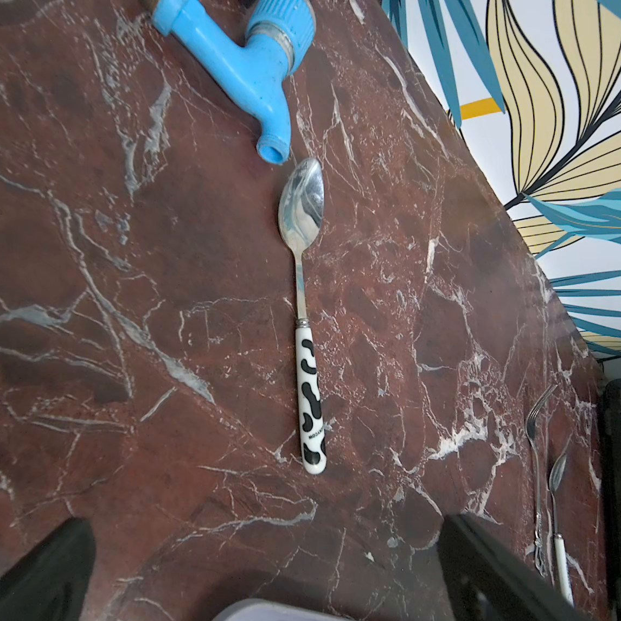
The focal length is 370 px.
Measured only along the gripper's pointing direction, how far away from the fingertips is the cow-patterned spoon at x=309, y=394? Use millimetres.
116 mm
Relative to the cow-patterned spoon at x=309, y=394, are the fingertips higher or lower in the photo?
lower
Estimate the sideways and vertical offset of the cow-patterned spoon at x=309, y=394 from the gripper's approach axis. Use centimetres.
right: 2.6 cm and down: 4.7 cm
